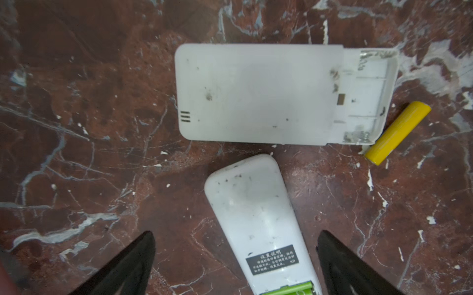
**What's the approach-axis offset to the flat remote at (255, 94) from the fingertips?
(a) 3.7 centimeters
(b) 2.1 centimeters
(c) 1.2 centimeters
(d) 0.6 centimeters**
a

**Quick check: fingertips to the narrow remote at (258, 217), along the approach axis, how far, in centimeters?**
2.3 centimeters

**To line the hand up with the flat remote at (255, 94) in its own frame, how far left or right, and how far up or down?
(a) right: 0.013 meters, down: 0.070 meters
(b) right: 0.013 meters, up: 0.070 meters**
b

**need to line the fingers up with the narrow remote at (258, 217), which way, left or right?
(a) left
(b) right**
b

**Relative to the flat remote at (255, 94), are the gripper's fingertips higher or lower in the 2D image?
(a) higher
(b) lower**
b

